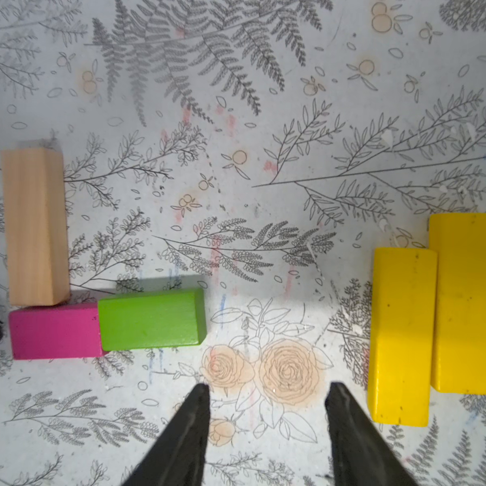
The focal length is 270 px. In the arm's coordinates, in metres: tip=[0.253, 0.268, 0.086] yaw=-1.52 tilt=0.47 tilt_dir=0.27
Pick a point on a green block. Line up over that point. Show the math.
Green block: pixel (150, 319)
Where the gripper would land: (283, 330)
Offset right in the image ~ -0.078 m
Offset up in the image ~ 0.008 m
Image right, in the arm's axes = (cos(yaw), sin(yaw)) = (cos(-1.52), sin(-1.52)) = (0.051, -0.999)
Image up, in the arm's axes = (-sin(yaw), cos(yaw)) = (0.999, 0.051)
Move = offset right * image right + offset up * image up = -0.078 * (0.051, -0.999) + 0.008 * (0.999, 0.051) = (0.004, 0.078) m
Goal = tip + move = (0.253, 0.268) + (0.004, 0.078) = (0.257, 0.346) m
Distance to move = sqrt(0.004**2 + 0.078**2) = 0.078 m
Already lined up (within 0.02 m)? 0.078 >= 0.02, so no
